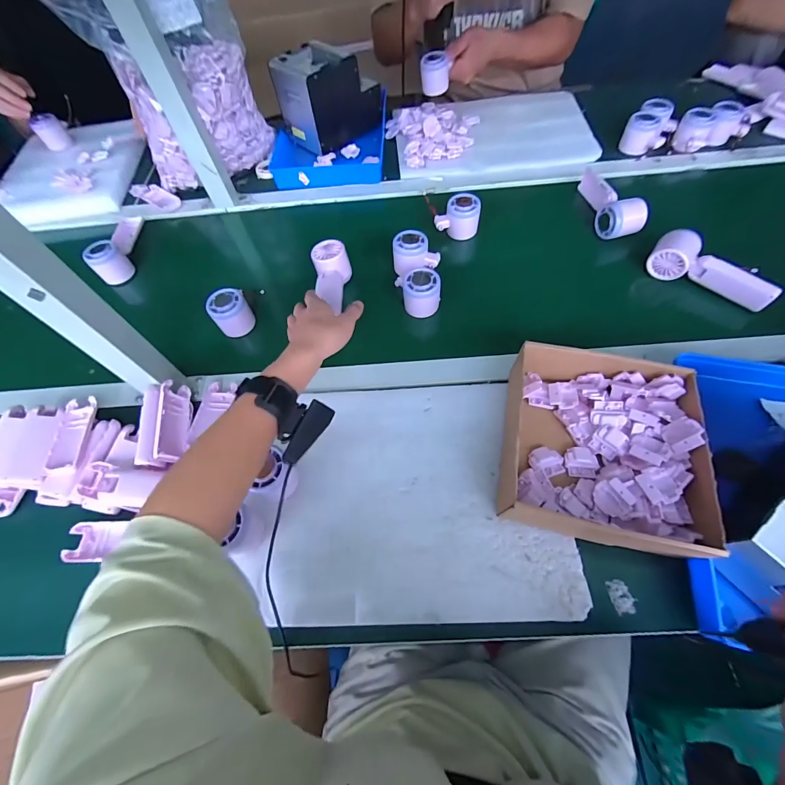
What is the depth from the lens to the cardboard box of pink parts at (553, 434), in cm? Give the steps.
Edges: (498, 476), (715, 476)
Physical size parallel to the image plane: about 25.0 cm
Size in pixels = 715 - 498 = 217 px
Focal length: about 370 px
Distance = focal length * physical size / size in pixels = 370 * 25.0 / 217 = 42.6 cm
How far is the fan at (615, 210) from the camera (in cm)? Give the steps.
Edges: (577, 186), (645, 225)
Physical size parallel to the image plane: about 13.8 cm
Size in pixels = sqrt((645 - 577)^2 + (225 - 186)^2) = 78 px
Distance = focal length * physical size / size in pixels = 370 * 13.8 / 78 = 65.5 cm
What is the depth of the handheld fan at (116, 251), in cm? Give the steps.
Edges: (88, 266), (143, 221)
Physical size parallel to the image plane: about 13.2 cm
Size in pixels = sqrt((143 - 88)^2 + (266 - 221)^2) = 71 px
Distance = focal length * physical size / size in pixels = 370 * 13.2 / 71 = 68.8 cm
